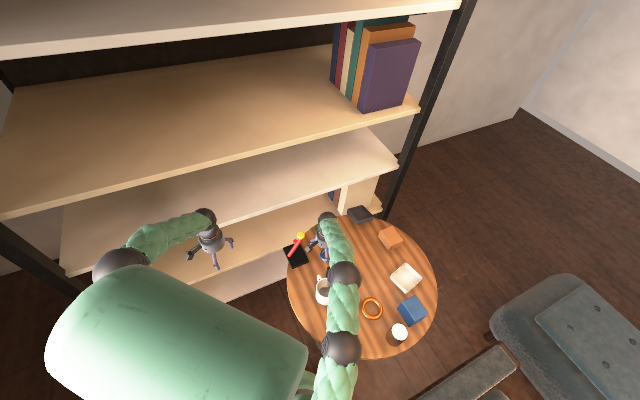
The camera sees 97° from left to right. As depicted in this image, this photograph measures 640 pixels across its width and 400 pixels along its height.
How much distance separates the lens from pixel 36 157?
38.59 inches

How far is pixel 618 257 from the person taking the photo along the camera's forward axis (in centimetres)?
254.2

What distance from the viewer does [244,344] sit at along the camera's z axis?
23.2 centimetres

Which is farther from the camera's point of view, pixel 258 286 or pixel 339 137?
pixel 258 286

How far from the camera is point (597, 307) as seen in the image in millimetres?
1682

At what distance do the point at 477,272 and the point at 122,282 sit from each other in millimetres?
2615

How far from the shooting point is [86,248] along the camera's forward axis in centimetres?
117.6

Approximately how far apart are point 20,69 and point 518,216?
142.46 inches

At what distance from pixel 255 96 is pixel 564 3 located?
10.734 feet

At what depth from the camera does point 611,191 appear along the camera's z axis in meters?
3.088

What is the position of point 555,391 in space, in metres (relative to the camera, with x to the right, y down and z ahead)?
(1.273, 1.035, 1.546)

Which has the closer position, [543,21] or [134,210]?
[134,210]

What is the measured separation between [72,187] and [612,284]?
11.794 feet

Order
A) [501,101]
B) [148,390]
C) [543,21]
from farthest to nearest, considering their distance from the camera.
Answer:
[501,101]
[543,21]
[148,390]

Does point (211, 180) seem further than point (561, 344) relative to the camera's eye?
No

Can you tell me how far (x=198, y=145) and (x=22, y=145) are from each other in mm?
600

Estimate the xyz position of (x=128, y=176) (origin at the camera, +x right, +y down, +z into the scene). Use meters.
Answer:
(-0.637, -0.078, 0.952)

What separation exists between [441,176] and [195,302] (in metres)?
3.160

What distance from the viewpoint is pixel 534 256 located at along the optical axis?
2.490m

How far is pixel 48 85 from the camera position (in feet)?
4.139

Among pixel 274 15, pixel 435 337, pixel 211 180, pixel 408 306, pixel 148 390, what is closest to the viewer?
pixel 148 390

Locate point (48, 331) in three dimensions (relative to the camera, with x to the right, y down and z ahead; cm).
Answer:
(-177.5, 86.0, 187.1)

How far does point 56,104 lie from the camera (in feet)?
3.863
